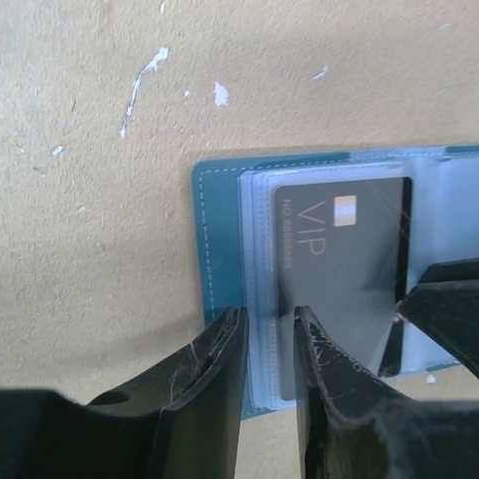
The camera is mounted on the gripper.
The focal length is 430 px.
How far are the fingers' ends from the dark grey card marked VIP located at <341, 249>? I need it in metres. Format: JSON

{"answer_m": 0.039}

